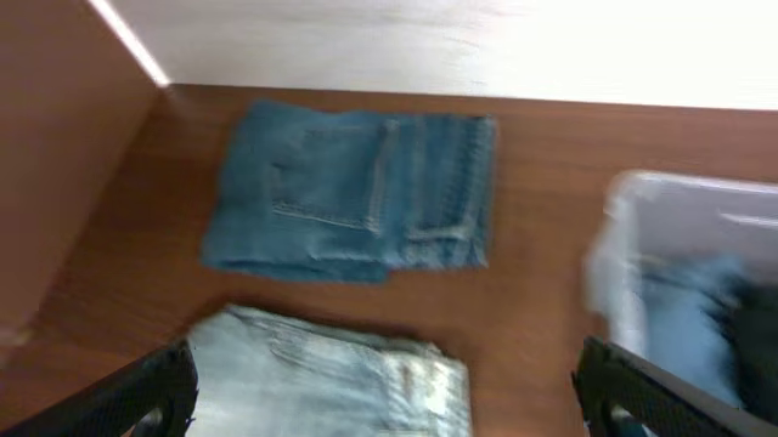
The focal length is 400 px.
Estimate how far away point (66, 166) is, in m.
0.52
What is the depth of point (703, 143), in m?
0.49
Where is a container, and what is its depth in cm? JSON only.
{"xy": [681, 244], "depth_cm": 38.5}
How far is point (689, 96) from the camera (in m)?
0.50
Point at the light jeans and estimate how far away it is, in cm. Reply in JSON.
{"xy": [330, 382], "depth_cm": 38.5}
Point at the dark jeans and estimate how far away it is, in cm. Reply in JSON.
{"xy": [354, 196], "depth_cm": 46.2}
